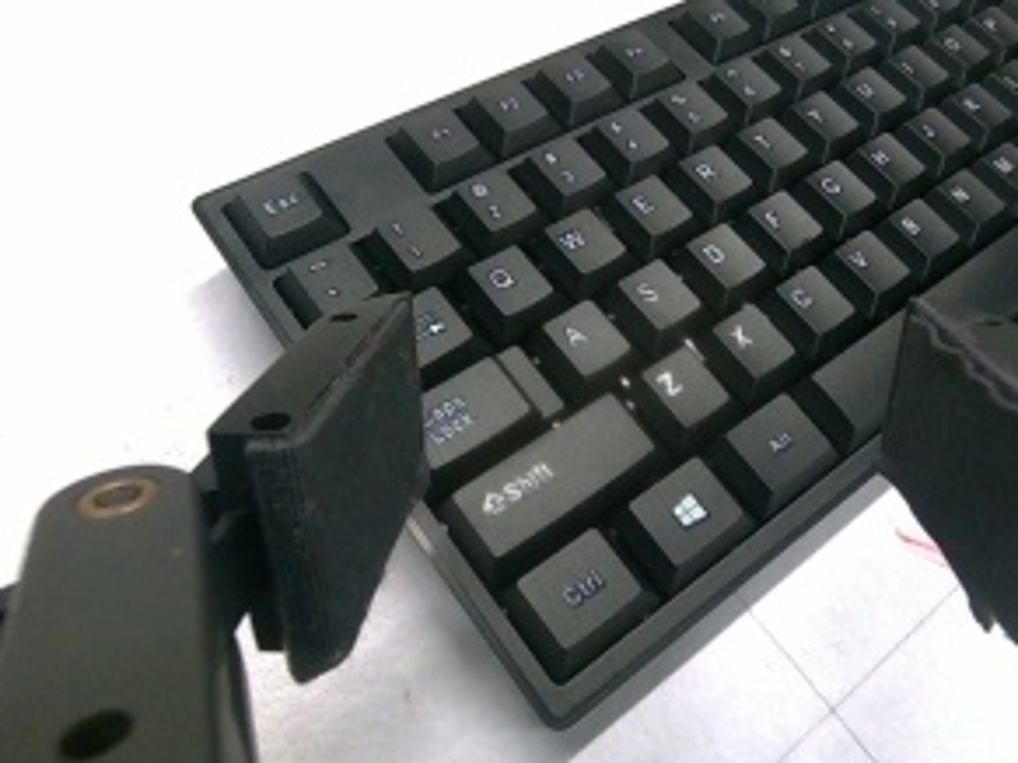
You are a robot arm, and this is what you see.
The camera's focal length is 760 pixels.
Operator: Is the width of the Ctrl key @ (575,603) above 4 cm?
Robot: no
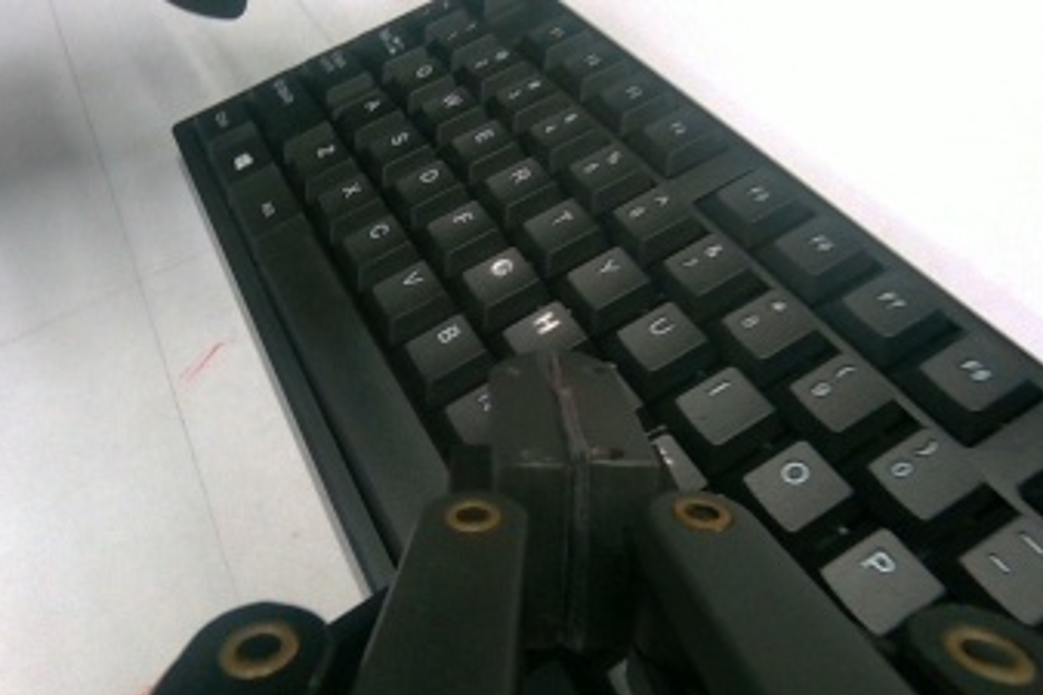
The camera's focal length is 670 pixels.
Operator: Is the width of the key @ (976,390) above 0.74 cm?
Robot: yes
